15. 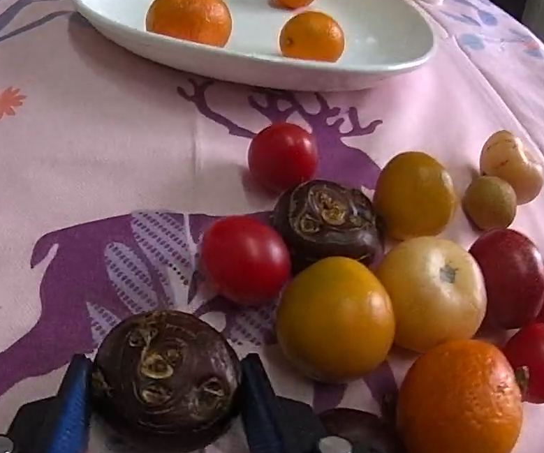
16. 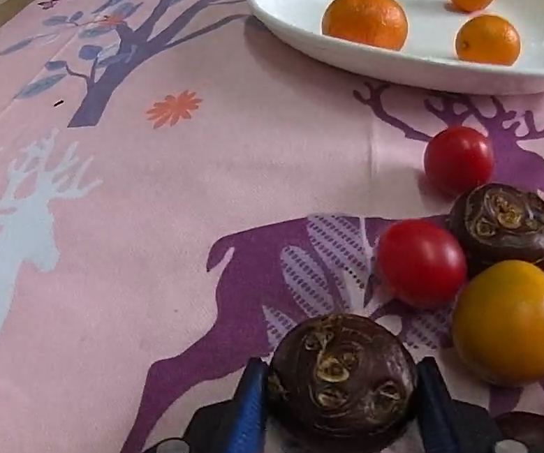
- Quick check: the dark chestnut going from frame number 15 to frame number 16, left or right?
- right
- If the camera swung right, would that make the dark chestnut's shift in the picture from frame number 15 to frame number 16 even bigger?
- no
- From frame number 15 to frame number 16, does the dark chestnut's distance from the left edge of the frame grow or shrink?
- grow
